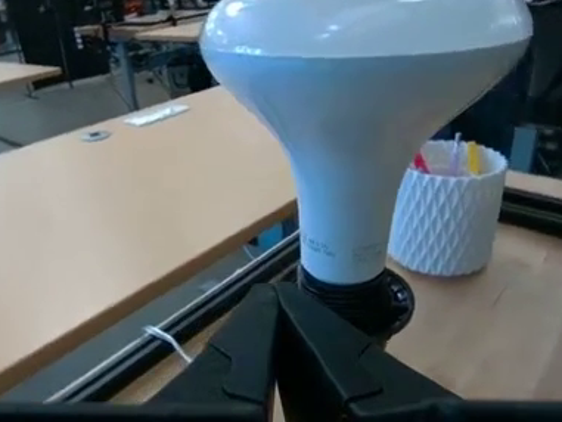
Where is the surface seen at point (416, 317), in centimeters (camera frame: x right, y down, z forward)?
(13.6, 10.9, 49.7)

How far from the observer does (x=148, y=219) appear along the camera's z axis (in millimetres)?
749

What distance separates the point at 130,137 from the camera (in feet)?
3.731

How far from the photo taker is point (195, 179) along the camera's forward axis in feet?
2.913

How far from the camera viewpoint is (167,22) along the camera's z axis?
304.7cm

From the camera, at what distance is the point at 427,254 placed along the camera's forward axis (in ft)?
1.787

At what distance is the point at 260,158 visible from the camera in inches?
37.92

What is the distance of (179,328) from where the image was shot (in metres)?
0.465

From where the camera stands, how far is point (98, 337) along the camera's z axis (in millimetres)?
536

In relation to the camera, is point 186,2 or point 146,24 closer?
point 146,24

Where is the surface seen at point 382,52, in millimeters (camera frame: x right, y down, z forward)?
(23, -37, 115)

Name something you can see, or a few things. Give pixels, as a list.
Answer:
- bulb (368,93)

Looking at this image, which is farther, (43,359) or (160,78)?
(160,78)

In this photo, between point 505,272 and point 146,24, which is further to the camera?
point 146,24

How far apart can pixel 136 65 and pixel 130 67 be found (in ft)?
0.512

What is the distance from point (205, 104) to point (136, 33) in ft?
5.892

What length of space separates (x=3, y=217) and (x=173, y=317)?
483 millimetres

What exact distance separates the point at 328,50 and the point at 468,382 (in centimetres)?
38.4
